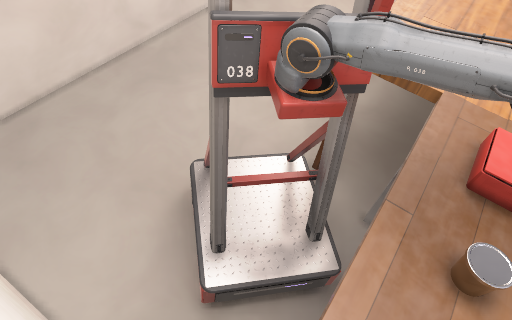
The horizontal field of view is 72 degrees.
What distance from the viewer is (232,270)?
128.1 centimetres

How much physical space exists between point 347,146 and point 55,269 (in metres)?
1.528

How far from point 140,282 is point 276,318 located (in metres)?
0.552

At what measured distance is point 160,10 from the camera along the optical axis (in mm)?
2369

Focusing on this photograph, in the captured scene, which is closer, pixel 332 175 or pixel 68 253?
pixel 332 175

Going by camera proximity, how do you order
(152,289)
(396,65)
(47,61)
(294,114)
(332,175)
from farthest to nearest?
(47,61) > (152,289) > (332,175) > (294,114) > (396,65)

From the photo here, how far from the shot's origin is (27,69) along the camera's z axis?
180.4 cm

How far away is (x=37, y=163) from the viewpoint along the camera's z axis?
168.8 centimetres

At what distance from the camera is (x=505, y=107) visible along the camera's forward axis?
3.800 feet

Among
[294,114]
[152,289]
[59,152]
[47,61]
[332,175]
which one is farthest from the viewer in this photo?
[47,61]

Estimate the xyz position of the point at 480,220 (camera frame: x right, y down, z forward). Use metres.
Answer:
(0.543, 0.146, 0.859)

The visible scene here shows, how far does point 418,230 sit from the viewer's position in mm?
820

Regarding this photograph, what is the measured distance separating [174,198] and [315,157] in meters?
0.777

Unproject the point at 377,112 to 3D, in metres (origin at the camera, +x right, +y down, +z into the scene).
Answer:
(0.761, -0.298, 2.223)

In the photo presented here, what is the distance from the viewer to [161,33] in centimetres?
247.4

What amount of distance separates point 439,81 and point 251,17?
1.376 ft

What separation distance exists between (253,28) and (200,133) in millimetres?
1165

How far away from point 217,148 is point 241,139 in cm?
91.7

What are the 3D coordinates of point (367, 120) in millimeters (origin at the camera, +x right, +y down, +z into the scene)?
(680, -241, 2165)

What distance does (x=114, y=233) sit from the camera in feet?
4.974

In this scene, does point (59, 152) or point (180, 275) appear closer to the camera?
point (180, 275)

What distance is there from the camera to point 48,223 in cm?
150.8

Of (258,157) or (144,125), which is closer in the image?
(258,157)
